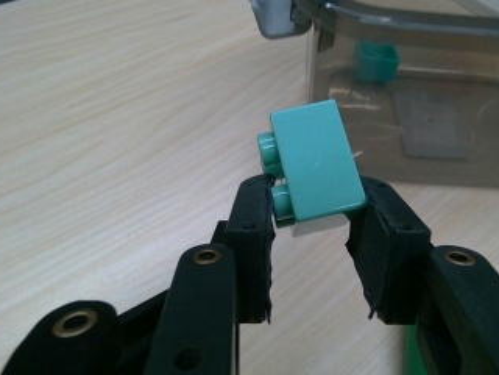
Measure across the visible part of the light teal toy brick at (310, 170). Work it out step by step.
Physical size ≈ 3.2 cm
Opposite edges: (294, 108), (323, 216)
Size in pixels = sqrt((323 - 294)^2 + (216 - 108)^2) = 112 px
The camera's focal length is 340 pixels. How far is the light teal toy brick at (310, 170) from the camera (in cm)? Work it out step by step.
Distance = focal length * physical size / size in pixels = 340 * 3.2 / 112 = 9.7 cm
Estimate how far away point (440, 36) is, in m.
0.12
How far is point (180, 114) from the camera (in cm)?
26.5
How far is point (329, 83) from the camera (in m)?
0.17
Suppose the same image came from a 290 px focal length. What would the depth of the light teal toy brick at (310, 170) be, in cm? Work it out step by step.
Distance = focal length * physical size / size in pixels = 290 * 3.2 / 112 = 8.3 cm
